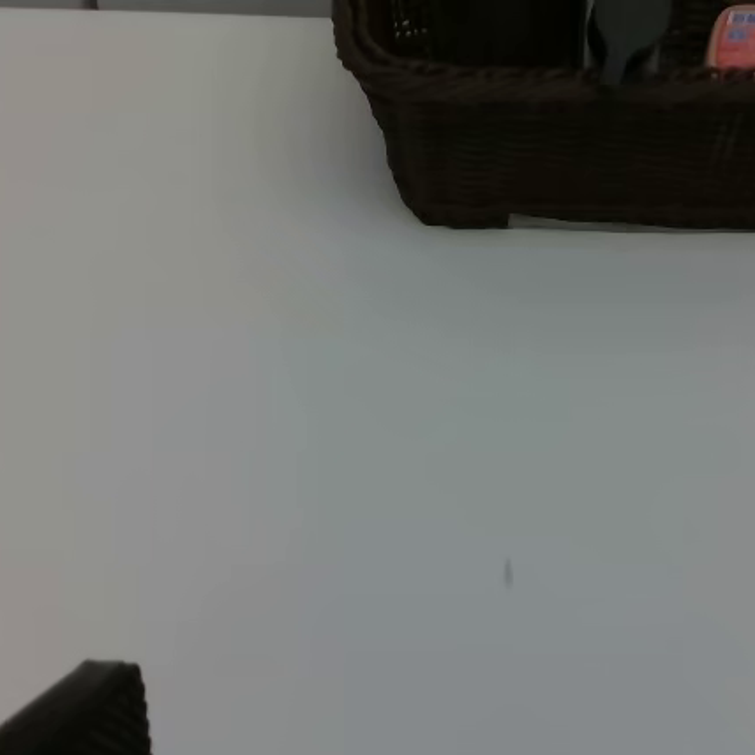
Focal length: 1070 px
**In 3D, how far are the fingertips from the dark brown basket at 690,145 in inches? No need to be exact.**
approx. 15 in

